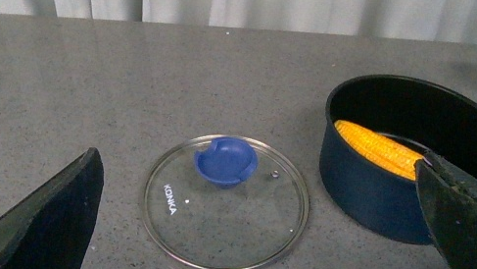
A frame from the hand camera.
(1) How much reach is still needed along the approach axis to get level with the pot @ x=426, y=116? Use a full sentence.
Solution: Moving straight along its axis, the tool tip reaches the level of the pot @ x=426, y=116 after 28.7 cm.
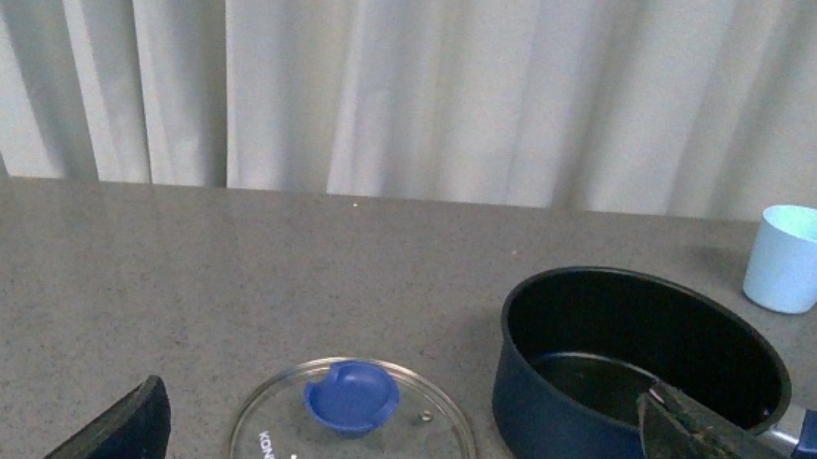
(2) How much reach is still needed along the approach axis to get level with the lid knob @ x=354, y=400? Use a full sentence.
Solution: Moving straight along its axis, the tool tip reaches the level of the lid knob @ x=354, y=400 after 20.8 cm.
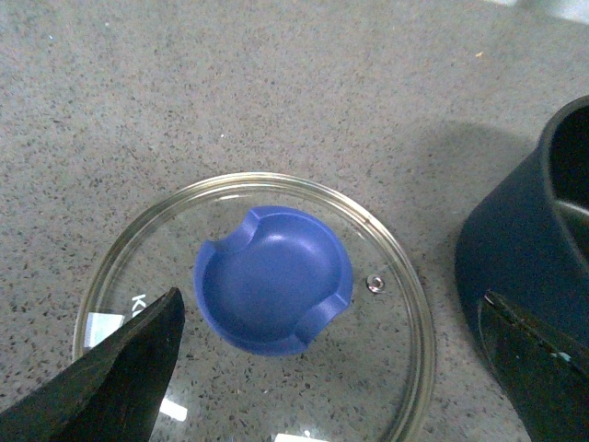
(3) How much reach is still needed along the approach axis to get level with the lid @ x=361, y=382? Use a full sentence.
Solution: Moving straight along its axis, the tool tip reaches the level of the lid @ x=361, y=382 after 3.6 cm.
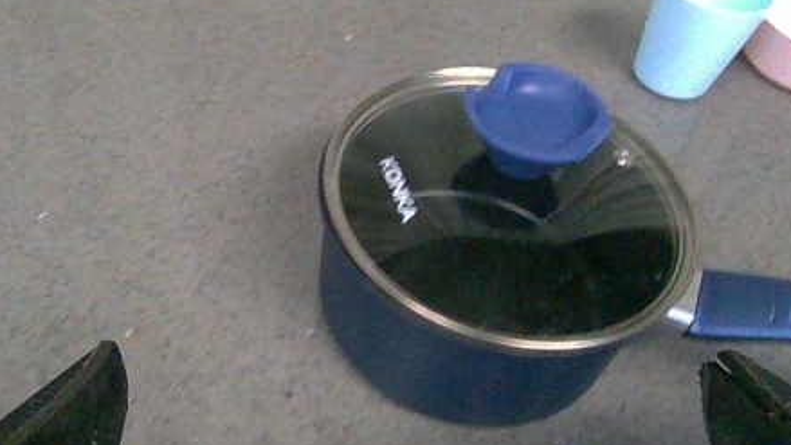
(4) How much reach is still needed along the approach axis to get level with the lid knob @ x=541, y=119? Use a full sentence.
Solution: Moving straight along its axis, the tool tip reaches the level of the lid knob @ x=541, y=119 after 20.2 cm.
